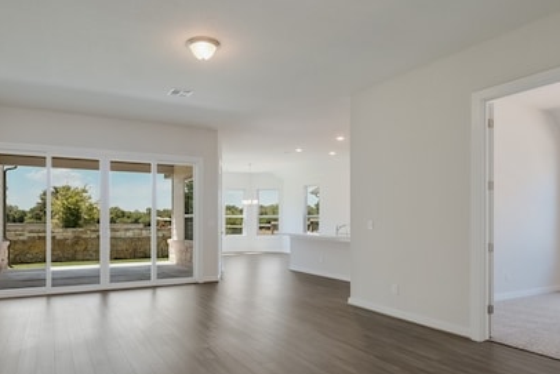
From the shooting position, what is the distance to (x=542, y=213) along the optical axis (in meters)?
7.06

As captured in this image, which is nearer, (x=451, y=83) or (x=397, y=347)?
(x=397, y=347)

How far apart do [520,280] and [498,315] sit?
1.69 metres

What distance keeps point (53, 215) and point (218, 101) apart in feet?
11.2

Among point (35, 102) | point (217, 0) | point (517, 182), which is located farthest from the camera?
point (517, 182)

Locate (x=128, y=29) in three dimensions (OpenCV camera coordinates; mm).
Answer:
(-1446, -1472, 3671)

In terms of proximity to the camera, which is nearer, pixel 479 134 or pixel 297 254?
pixel 479 134

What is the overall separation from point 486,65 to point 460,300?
2453mm

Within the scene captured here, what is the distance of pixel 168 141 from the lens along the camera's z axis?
7.30 metres

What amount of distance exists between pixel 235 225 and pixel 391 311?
9.55 meters

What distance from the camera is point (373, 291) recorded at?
5.35 m

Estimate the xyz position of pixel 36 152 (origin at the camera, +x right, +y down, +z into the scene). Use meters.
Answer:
(-4.05, -0.56, 6.07)

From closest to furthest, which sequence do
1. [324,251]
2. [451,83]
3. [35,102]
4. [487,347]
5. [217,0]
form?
1. [217,0]
2. [487,347]
3. [451,83]
4. [35,102]
5. [324,251]

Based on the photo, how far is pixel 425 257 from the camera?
4.70 m

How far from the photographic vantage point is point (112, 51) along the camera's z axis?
13.5ft

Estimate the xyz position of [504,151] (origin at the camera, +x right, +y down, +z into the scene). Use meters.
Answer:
(3.50, -0.52, 6.59)

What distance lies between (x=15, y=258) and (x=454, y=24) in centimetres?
685

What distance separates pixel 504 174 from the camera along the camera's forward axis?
658cm

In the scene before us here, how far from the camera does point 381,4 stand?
136 inches

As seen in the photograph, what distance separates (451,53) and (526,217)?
3671mm

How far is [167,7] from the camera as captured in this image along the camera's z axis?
10.9ft

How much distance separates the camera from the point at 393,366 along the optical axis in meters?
3.26

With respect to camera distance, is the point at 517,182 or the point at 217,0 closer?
the point at 217,0
